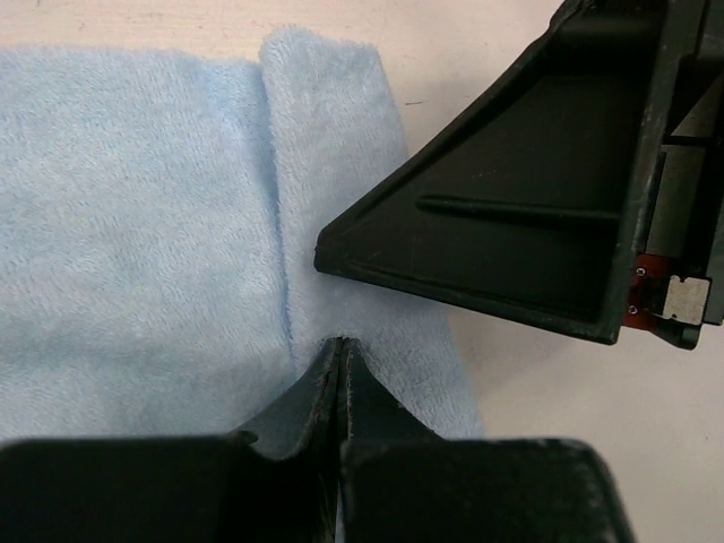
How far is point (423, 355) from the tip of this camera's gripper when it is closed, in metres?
0.03

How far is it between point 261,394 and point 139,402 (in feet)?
0.11

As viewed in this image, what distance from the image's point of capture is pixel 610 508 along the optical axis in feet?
0.10

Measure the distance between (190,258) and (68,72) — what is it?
68 millimetres

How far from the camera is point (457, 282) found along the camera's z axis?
107mm

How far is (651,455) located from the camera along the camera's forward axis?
214 millimetres

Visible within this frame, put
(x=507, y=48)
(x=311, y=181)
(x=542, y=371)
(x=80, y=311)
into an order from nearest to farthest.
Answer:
(x=80, y=311)
(x=311, y=181)
(x=542, y=371)
(x=507, y=48)

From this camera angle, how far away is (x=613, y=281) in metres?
0.08

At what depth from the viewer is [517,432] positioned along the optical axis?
18.7 cm

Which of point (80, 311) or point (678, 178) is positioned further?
point (80, 311)

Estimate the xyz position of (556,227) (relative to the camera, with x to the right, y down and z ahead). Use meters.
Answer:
(0.040, -0.010, 0.093)

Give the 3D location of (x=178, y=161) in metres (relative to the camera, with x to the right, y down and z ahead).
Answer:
(-0.062, -0.037, 0.142)

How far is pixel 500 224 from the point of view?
0.10 m

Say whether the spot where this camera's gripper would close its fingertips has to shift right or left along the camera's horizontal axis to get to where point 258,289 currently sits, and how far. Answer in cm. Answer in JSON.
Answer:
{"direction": "left", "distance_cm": 2.8}

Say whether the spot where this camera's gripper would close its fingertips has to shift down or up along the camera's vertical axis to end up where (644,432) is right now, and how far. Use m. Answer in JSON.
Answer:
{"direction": "down", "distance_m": 0.054}

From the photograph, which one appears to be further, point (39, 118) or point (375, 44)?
point (375, 44)

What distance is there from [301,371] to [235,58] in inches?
4.98

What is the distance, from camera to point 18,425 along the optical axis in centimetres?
11.4

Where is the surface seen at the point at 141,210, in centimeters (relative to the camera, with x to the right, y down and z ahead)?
(-7.1, -2.0, 13.6)

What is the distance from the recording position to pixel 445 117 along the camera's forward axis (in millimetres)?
211

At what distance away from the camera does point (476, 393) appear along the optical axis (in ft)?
0.60

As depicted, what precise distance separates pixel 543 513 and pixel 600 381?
0.21m

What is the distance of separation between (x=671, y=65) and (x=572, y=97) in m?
0.02

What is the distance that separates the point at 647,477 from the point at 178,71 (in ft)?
0.88

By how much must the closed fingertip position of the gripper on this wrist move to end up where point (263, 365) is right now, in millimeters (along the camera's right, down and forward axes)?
(-25, 4, -10)

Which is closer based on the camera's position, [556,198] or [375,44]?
[556,198]

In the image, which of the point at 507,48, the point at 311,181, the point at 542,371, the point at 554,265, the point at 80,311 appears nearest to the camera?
the point at 554,265
